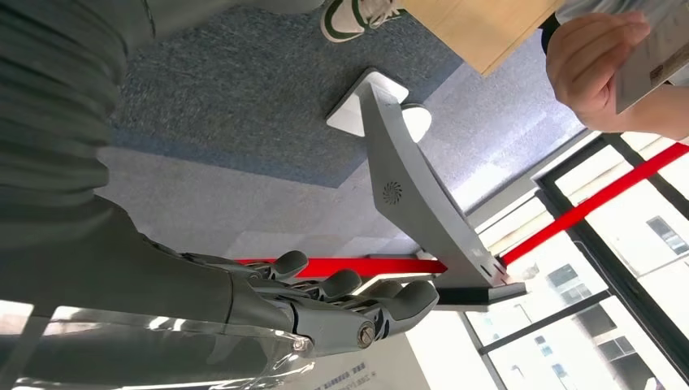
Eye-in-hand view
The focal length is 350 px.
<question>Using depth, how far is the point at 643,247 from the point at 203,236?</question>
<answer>3.33 m.</answer>
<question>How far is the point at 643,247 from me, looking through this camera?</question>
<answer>2.80 m.</answer>
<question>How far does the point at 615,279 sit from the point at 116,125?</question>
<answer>3.54 m.</answer>
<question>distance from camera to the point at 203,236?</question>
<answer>2.08 m.</answer>
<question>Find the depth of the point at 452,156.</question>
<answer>2.40 m.</answer>
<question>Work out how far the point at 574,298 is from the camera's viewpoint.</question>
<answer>3.05 m.</answer>
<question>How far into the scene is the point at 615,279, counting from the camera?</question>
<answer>2.82 m.</answer>
